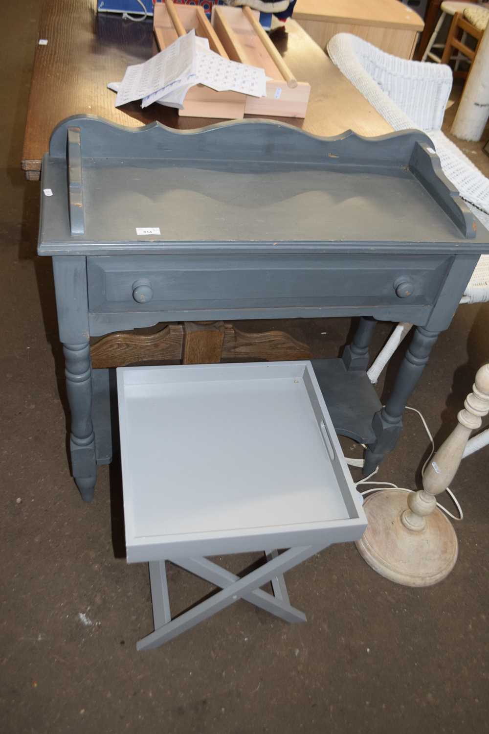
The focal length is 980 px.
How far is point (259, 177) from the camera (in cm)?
204.9
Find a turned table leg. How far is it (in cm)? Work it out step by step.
Location: (77, 366)
Endpoints: (68, 256), (88, 500)
Size in the image = sqrt((88 - 68)^2 + (500 - 256)^2) = 245 px
Actual size ≈ 48.9 cm
Depth = focal length * actual size / size in the image = 980 * 48.9 / 245 = 195.6 cm
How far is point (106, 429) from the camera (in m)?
2.329
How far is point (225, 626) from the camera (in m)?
2.140
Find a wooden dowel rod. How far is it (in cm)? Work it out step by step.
Location: (270, 48)
Endpoints: (244, 6), (295, 87)
Size in the image = sqrt((295 - 244)^2 + (87 - 6)^2) = 96 px
Actual size ≈ 23.0 cm
Depth = focal length * actual size / size in the image = 980 * 23.0 / 96 = 234.8 cm
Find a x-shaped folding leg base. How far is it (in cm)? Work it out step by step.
Location: (226, 594)
Endpoints: (154, 610), (320, 548)
Size in the image = sqrt((320 - 154)^2 + (610 - 548)^2) = 177 px
Actual size ≈ 36.4 cm
Depth = focal length * actual size / size in the image = 980 * 36.4 / 177 = 201.5 cm
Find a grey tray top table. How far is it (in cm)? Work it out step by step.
Location: (230, 478)
Endpoints: (225, 366), (234, 600)
Size in the image = sqrt((234 - 225)^2 + (600 - 366)^2) = 234 px
Actual size ≈ 47.5 cm
Depth = focal length * actual size / size in the image = 980 * 47.5 / 234 = 198.9 cm
